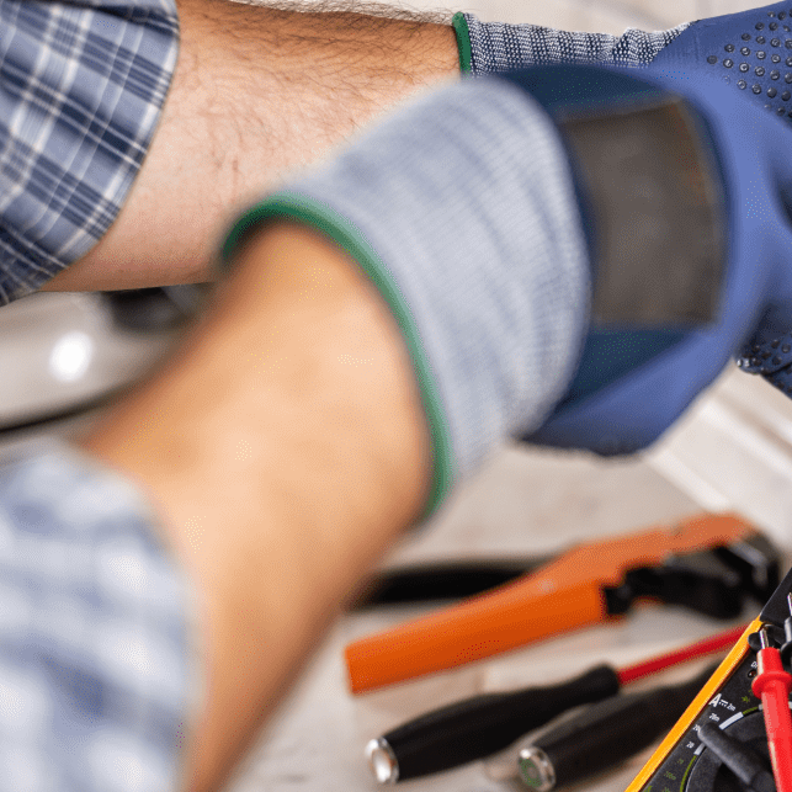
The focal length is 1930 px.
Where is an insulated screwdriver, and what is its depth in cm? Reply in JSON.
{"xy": [508, 715], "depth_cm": 75.6}
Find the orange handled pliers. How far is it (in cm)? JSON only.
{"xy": [580, 598], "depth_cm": 86.5}
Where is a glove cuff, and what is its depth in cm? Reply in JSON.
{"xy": [461, 258], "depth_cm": 48.3}
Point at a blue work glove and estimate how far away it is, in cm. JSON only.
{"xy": [572, 246], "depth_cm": 50.6}
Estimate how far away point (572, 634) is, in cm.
87.2
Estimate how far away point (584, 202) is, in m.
0.509
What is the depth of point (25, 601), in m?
0.434
